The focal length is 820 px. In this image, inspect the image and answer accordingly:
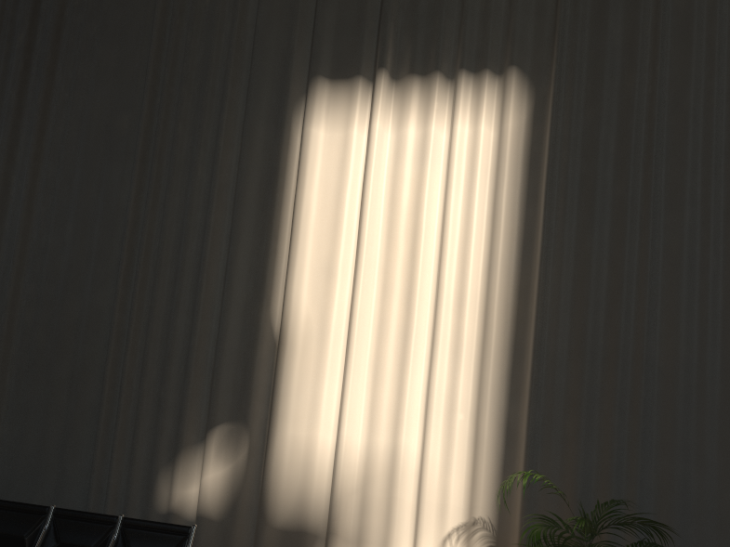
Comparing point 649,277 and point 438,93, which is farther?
point 438,93

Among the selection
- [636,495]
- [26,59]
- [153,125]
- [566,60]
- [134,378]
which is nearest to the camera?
[636,495]

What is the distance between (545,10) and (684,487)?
12.0ft

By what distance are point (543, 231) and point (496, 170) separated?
25.7 inches

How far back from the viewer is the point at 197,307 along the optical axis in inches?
264

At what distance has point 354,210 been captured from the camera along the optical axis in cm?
656

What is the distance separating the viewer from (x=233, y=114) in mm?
7121

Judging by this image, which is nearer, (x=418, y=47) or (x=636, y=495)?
(x=636, y=495)

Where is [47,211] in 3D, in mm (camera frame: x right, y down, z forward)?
(-2860, -552, 7493)

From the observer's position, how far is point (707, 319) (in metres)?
5.50

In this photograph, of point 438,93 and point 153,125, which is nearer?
point 438,93

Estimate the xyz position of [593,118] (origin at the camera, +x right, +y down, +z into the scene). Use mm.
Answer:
(1658, -1112, 6112)

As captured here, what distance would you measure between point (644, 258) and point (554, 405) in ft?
3.89

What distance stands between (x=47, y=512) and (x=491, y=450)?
10.8 ft

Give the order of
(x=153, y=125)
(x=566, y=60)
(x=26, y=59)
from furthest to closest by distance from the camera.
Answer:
1. (x=26, y=59)
2. (x=153, y=125)
3. (x=566, y=60)

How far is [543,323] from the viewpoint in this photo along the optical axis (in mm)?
5840

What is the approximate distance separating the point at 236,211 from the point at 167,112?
1202mm

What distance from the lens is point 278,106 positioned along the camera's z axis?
697 centimetres

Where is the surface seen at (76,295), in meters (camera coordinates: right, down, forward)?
(-2.52, 0.20, 7.17)

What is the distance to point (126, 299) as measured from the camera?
6.99m

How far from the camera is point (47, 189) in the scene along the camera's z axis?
24.7ft

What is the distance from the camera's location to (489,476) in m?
5.68

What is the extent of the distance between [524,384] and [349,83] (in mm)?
2827
